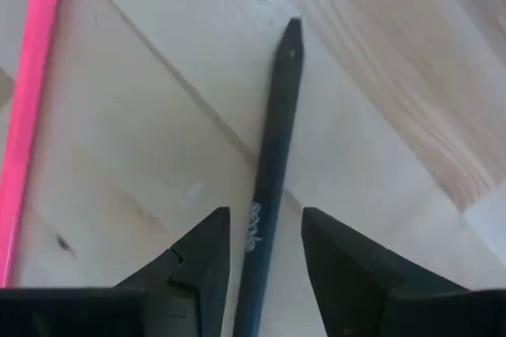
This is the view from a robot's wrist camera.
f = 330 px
the pink pencil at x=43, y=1 fingertip range - 10.2 cm.
